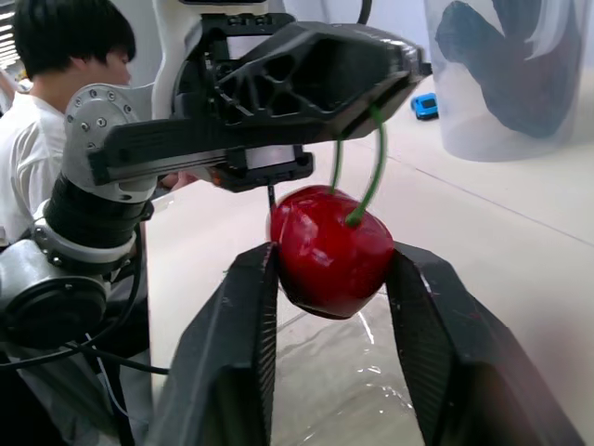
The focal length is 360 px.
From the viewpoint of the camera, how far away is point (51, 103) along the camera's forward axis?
0.825 m

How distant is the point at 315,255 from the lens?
82 millimetres

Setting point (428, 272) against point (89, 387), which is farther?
point (89, 387)

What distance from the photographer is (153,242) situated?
22.62 inches

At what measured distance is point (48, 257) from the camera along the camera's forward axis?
0.781 feet

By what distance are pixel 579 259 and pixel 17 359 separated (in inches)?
17.81

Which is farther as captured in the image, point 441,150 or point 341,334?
point 441,150

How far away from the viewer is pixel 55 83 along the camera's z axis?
814 millimetres

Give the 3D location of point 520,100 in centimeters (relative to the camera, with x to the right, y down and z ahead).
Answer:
(25.1, -14.0, 40.5)

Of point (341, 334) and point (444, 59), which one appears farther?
point (444, 59)

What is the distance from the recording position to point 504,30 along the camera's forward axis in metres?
0.374

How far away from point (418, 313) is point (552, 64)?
43.8 centimetres

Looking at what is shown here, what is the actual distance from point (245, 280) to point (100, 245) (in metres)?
0.214

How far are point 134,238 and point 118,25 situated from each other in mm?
761

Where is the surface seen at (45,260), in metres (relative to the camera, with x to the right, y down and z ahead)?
(-0.166, 0.023, 0.240)

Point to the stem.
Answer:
(380, 162)

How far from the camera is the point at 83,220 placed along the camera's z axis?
0.232m

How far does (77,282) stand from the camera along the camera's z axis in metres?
0.245
